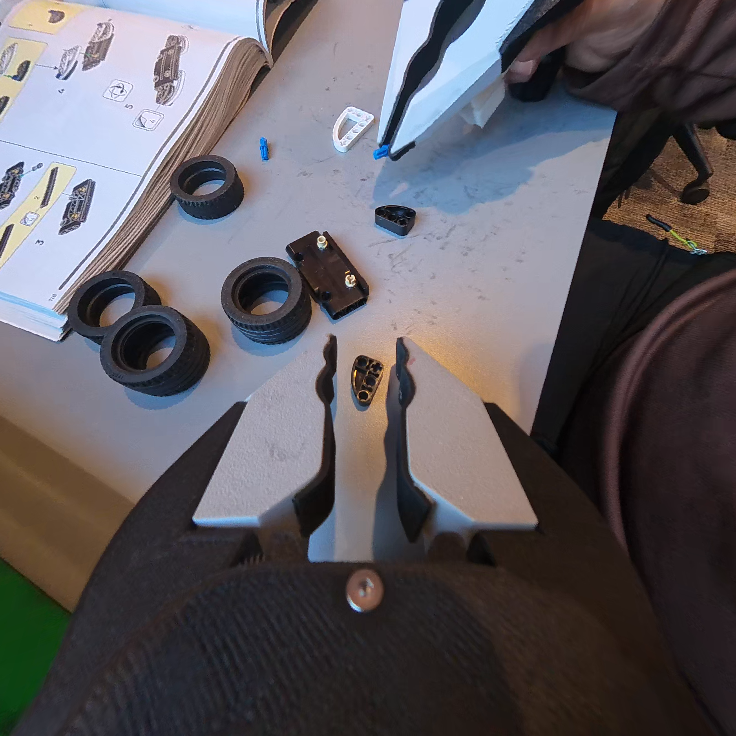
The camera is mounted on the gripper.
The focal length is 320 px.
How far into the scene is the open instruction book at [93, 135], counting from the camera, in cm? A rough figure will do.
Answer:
Depth: 21 centimetres.
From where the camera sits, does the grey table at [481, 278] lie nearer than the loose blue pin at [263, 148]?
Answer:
Yes.
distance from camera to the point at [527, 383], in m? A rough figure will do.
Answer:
0.16 metres.
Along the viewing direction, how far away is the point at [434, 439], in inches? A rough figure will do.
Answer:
Close to 3 inches.
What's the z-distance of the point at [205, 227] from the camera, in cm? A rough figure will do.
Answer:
The camera is 21 centimetres from the point at [205, 227].
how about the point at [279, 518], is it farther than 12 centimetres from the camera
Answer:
No.
